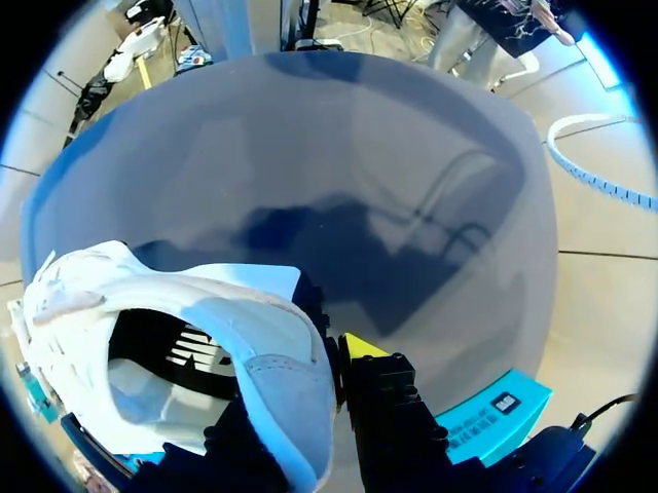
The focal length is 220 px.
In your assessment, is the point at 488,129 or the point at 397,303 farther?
the point at 488,129

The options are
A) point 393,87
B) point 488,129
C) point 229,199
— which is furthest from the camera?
point 488,129

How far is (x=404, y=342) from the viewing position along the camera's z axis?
260 millimetres

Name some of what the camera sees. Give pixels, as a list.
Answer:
- shoe (262, 354)

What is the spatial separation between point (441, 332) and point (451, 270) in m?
0.091

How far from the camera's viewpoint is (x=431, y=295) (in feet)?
0.862

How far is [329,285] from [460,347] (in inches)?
9.61

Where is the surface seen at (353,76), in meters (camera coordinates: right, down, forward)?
(0.038, -0.251, 0.236)

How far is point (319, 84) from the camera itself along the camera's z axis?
0.230m

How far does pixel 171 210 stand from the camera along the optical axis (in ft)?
0.688

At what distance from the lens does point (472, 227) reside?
271 millimetres

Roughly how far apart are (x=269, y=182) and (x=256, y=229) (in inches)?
2.15

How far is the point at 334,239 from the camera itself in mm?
240

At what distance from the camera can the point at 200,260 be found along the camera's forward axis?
0.218 m

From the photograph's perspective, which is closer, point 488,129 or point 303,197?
point 303,197

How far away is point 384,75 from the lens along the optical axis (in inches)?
9.54

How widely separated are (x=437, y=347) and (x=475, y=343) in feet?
0.304

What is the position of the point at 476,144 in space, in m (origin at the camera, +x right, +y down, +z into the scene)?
(0.253, -0.182, 0.271)
